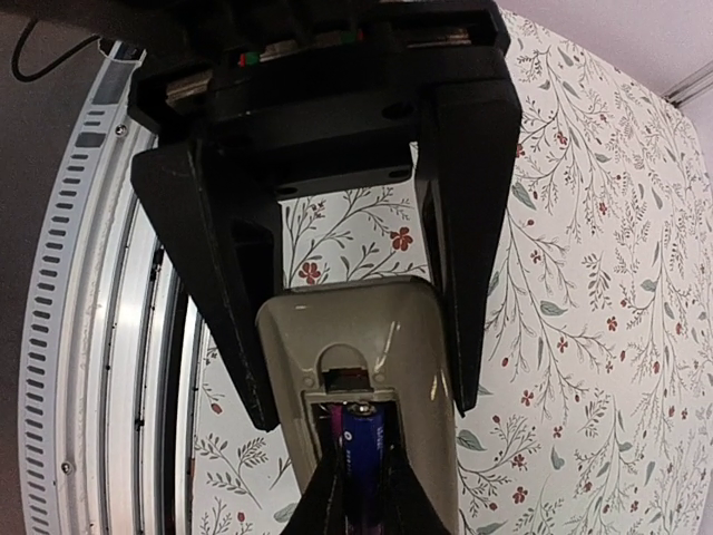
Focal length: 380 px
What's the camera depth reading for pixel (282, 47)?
8 cm
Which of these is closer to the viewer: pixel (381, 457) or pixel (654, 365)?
pixel (381, 457)
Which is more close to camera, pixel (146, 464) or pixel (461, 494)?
pixel (146, 464)
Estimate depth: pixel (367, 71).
7 cm
